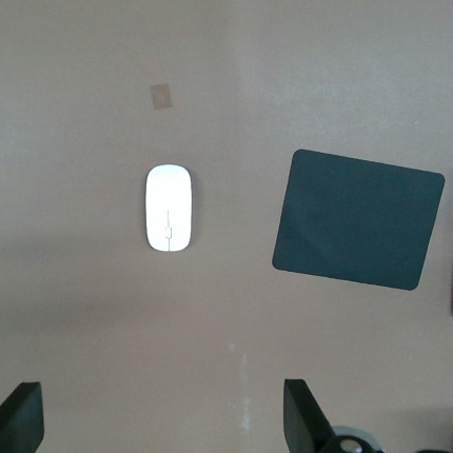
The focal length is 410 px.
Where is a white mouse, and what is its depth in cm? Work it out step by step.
Position in the image: (168, 186)
Endpoints: (168, 164), (168, 251)
Apparent size = 251 − 164 = 87 px
Physical size ≈ 11.2 cm
Distance from the camera = focal length × physical size / apparent size = 410 × 11.2 / 87 = 52.8 cm
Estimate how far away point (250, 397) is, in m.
0.584
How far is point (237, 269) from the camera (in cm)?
55.4
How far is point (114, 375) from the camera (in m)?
0.576
